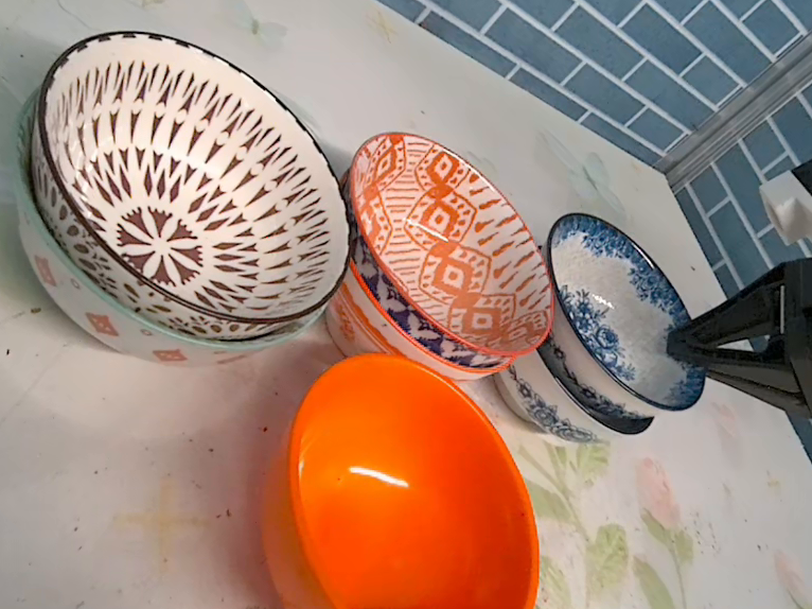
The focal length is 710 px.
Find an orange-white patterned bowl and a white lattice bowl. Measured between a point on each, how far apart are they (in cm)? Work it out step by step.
Orange-white patterned bowl: pixel (446, 235), depth ≈ 37.7 cm
White lattice bowl: pixel (184, 181), depth ≈ 29.4 cm
Gap across the image ≈ 10.6 cm
Depth gap = 37.7 − 29.4 = 8.3 cm
Straight-line distance = √(gap across the image² + depth gap²) = √(10.6² + 8.3²) = 13.5 cm
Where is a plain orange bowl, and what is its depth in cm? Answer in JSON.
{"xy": [404, 544], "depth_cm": 29.1}
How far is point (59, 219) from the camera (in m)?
0.211
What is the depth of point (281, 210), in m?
0.302
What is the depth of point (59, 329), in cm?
25.7
